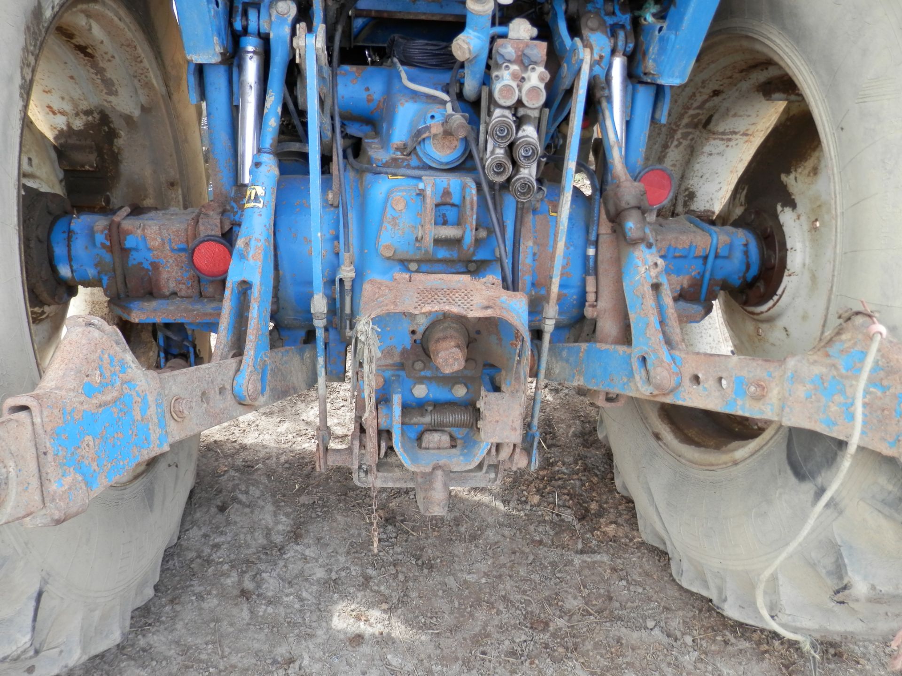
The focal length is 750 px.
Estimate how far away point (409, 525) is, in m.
2.268
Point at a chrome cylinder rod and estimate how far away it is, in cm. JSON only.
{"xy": [249, 102], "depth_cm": 177.7}
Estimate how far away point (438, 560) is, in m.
2.139
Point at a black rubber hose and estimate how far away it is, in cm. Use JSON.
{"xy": [485, 184], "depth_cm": 169.4}
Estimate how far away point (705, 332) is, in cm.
260.9
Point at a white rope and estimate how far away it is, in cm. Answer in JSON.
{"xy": [825, 498], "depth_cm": 133.6}
